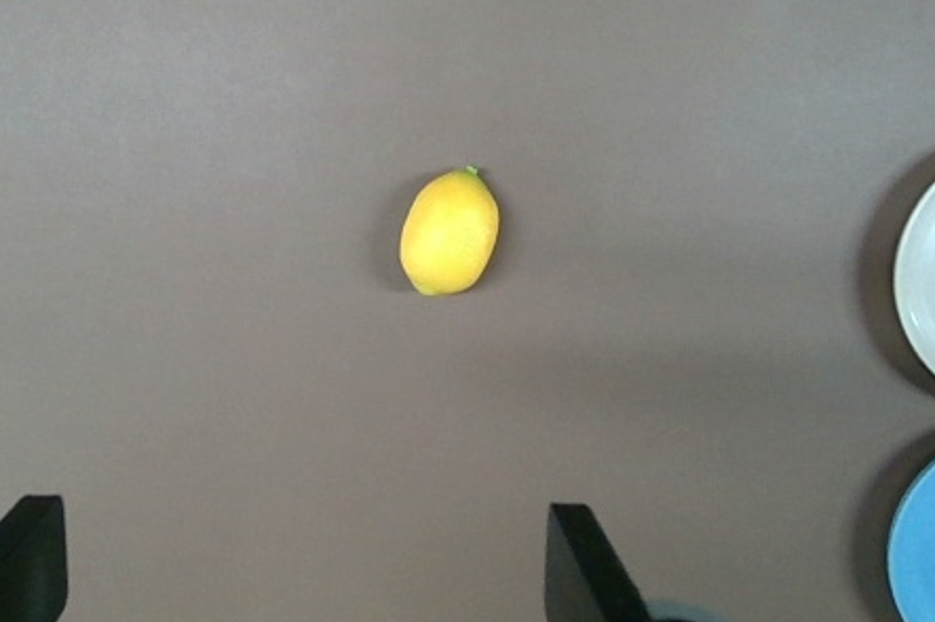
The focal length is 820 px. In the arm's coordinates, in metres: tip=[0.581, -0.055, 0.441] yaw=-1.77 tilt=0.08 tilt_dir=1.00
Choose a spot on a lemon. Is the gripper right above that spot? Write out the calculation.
Lemon: at (448, 237)
Spot straight below the gripper: (389, 282)
Error right in the picture ≈ 0.042 m
Error up in the picture ≈ 0.037 m
Picture right, in the arm's axes = (cos(yaw), sin(yaw)) = (cos(-1.77), sin(-1.77)) = (-0.198, -0.980)
Picture up, in the arm's axes = (-sin(yaw), cos(yaw)) = (0.980, -0.198)
Move = error right · picture right + error up · picture up = 0.042 · (-0.198, -0.980) + 0.037 · (0.980, -0.198) = (0.028, -0.048) m
Target = tip + move = (0.581, -0.055) + (0.028, -0.048) = (0.609, -0.103) m
Distance to move = √(0.028² + (-0.048)²) = 0.056 m
Lined up (within 0.02 m)? 0.056 ≥ 0.02, so no
